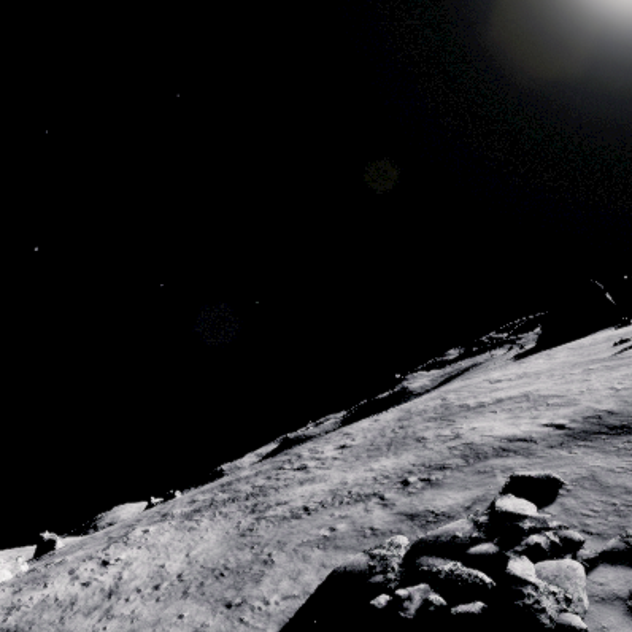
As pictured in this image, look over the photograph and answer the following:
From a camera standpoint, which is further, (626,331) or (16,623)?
(626,331)

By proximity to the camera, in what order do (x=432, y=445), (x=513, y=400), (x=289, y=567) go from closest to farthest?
1. (x=289, y=567)
2. (x=432, y=445)
3. (x=513, y=400)

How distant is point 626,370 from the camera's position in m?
23.4

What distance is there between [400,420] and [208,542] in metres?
15.5

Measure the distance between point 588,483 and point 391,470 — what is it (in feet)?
27.1

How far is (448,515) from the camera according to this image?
13800 mm

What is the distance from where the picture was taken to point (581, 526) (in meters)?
11.5

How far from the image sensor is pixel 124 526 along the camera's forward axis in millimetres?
30288

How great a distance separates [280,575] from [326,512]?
4513 millimetres

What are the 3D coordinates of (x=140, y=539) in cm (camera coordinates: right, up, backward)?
(-739, -913, -2296)

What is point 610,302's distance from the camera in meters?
69.6

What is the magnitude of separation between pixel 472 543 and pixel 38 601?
1502cm

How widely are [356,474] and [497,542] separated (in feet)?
38.1

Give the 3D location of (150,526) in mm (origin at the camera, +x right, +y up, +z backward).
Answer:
(-7747, -9530, -25360)

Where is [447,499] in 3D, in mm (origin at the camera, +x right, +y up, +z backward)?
(3571, -4863, -14865)

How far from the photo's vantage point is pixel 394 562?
11.5 m

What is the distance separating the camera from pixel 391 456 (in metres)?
23.4

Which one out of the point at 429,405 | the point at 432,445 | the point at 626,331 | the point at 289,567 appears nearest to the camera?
the point at 289,567

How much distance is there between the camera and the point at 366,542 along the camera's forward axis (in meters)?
13.9

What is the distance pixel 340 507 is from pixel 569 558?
8.56 metres

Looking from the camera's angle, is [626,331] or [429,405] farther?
[626,331]

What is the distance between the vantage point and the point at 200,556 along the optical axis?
18.0 metres

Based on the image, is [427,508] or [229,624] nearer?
[229,624]
